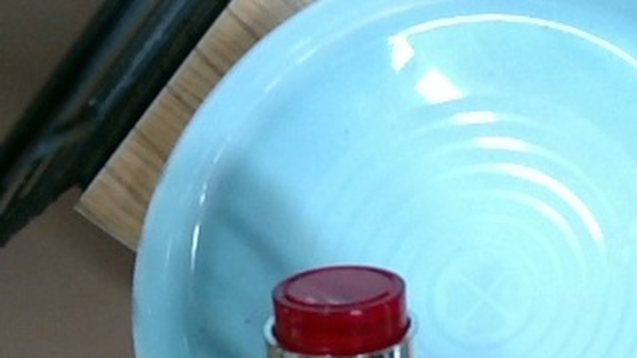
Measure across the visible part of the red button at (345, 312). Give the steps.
Physical span ≈ 2.1 cm
Endpoints: (275, 312), (405, 312)
Span in the image = 405 - 275 = 130 px
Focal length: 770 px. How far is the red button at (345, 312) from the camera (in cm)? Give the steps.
Distance = focal length · physical span / span in the image = 770 · 2.1 / 130 = 12.4 cm
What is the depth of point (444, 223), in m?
0.21
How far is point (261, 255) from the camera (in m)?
0.21
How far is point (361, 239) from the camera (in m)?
0.21
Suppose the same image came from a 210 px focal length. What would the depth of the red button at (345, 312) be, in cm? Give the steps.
Distance = focal length · physical span / span in the image = 210 · 2.1 / 130 = 3.4 cm
